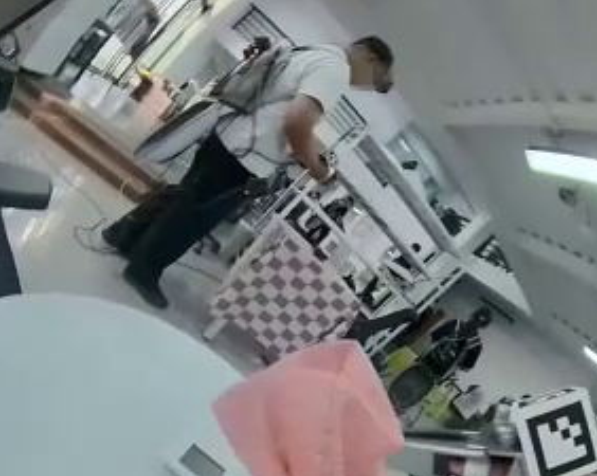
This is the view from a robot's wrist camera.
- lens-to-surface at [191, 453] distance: 28 centimeters
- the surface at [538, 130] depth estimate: 256 centimeters
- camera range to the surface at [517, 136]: 287 centimeters
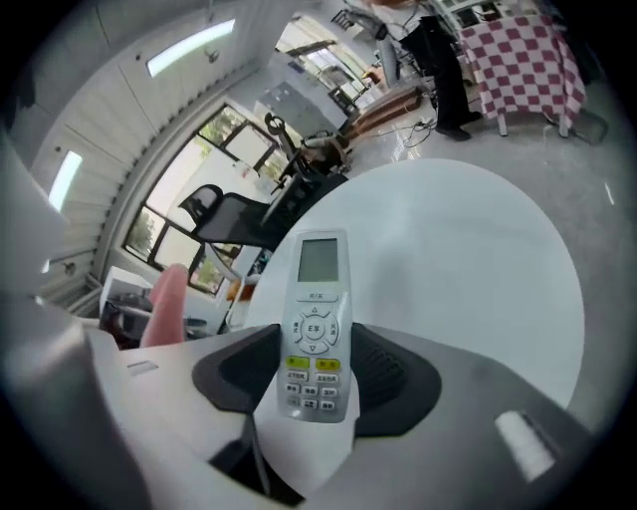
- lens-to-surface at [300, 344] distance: 9 centimeters
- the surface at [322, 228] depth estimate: 29 centimeters
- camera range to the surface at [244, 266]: 267 centimeters
